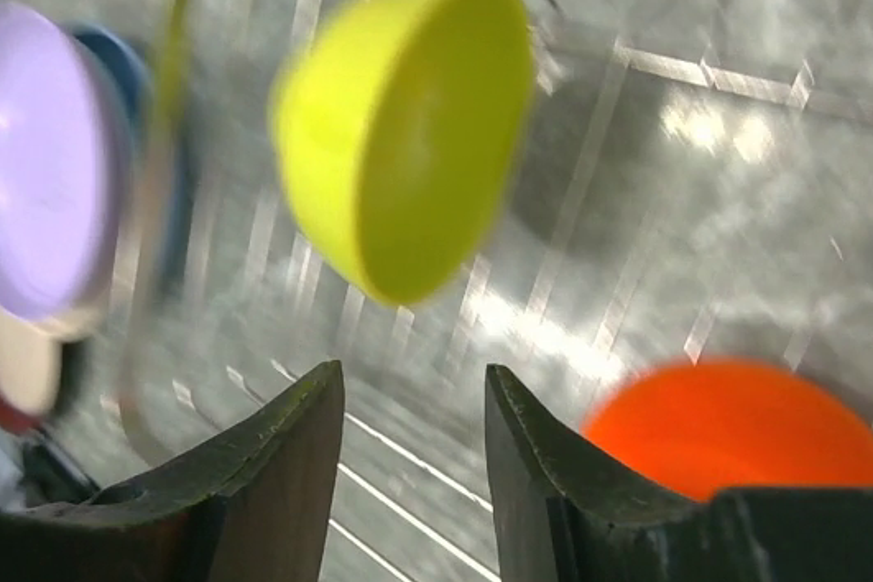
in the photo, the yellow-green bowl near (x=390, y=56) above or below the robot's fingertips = above
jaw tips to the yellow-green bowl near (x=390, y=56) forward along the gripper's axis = 3 inches
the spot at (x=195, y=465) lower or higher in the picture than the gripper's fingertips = lower
